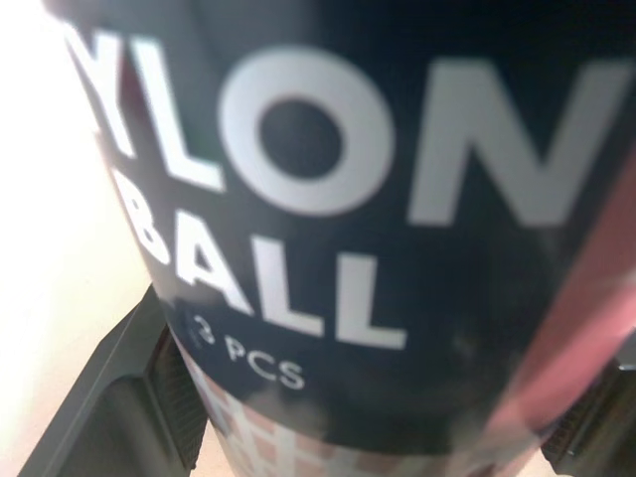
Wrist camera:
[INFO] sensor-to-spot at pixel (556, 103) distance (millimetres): 31
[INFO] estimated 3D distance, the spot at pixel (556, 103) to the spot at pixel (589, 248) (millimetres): 16
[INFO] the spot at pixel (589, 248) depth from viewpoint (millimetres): 38
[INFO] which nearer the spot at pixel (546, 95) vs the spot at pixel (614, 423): spot at pixel (546, 95)
